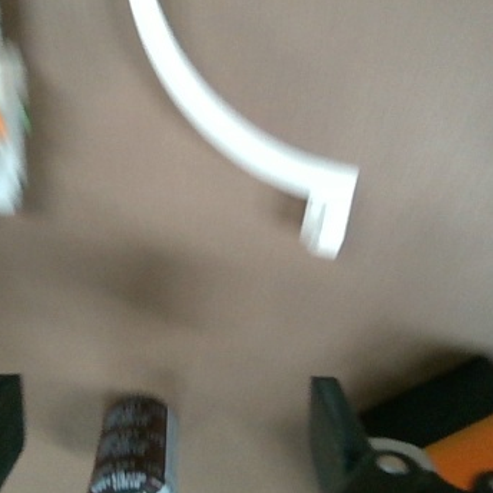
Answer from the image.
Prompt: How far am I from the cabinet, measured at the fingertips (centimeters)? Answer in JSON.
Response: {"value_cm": null}

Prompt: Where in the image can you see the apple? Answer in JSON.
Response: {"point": null}

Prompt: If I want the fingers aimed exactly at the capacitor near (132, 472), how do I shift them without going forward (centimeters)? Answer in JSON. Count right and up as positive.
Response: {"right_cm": -1.1, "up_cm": -2.2}

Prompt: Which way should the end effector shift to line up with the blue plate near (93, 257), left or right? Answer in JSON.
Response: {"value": null}

